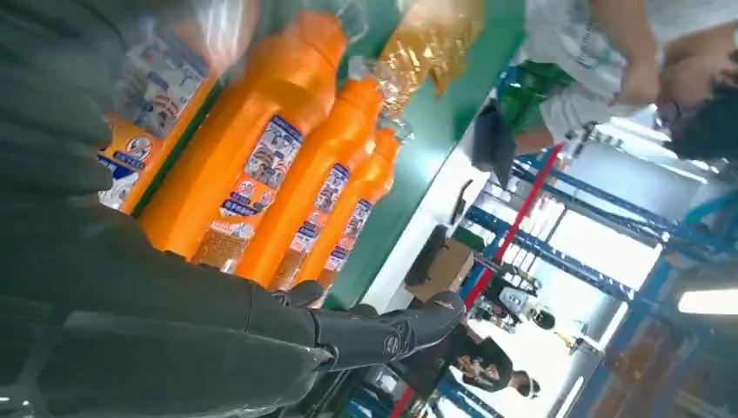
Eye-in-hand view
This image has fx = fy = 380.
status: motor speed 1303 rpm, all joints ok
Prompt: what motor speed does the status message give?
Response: the motor speed is 1303 rpm.

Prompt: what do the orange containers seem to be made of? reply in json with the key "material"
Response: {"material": "plastic"}

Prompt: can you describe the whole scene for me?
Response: several orange bottles with printed labels are lined up on a green surface, with black gripper parts in front of them. the view is tilted, and behind it there's a bright indoor work area with blue metal framing, a red bar and overhead lights. a person in a light shirt is close by, and someone in dark clothes is further back.

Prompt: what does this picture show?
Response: a black robot gripper is close to a row of orange bottles on a green surface, with people and equipment in a workshop behind them.

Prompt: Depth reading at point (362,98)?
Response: 15.4 inches

